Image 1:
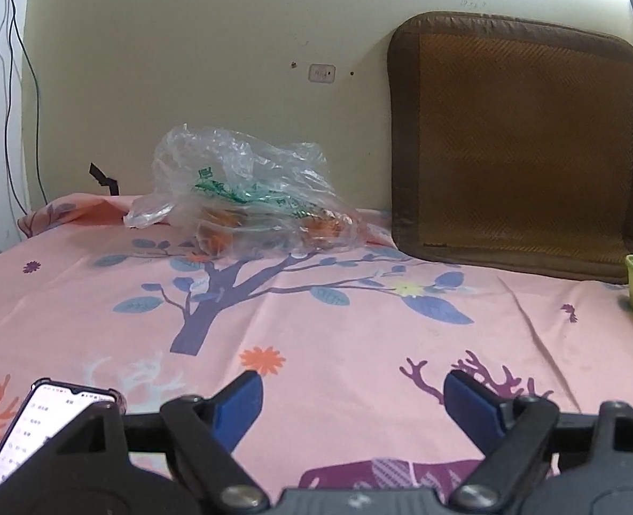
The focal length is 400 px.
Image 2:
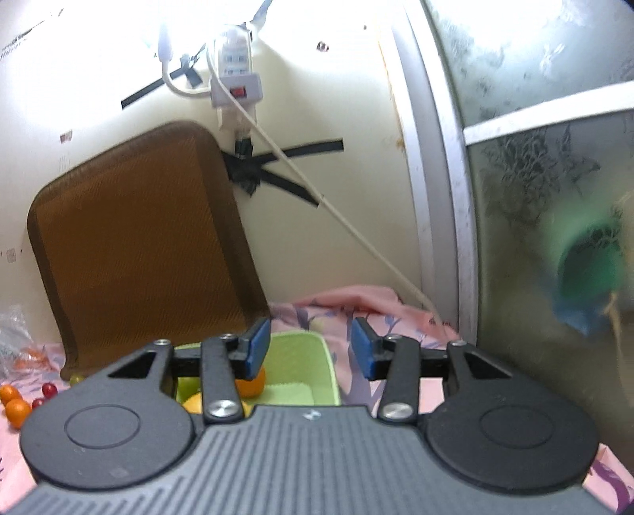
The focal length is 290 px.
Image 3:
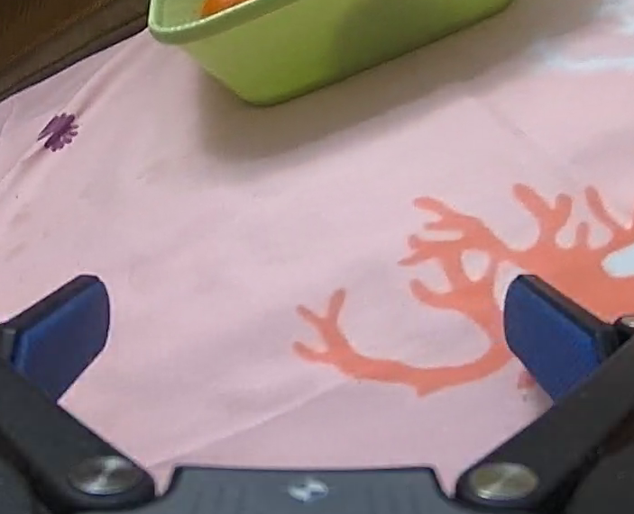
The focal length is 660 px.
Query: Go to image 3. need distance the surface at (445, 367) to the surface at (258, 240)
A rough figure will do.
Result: 3 inches.
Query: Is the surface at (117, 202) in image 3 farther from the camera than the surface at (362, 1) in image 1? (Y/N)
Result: N.
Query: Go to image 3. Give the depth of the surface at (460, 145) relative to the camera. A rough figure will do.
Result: 9 inches.
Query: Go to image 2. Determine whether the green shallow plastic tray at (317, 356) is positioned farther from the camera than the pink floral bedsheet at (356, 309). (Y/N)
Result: N.
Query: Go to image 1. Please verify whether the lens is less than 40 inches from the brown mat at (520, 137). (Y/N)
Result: Y.
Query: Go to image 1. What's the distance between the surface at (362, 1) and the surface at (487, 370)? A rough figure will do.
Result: 18 inches.
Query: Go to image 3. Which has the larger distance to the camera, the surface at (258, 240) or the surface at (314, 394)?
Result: The surface at (258, 240).
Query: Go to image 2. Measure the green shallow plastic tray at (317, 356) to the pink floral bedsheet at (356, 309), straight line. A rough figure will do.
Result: 6 inches.
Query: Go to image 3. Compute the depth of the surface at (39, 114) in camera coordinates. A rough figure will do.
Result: 15 inches.
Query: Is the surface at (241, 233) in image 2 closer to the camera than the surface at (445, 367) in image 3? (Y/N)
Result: N.
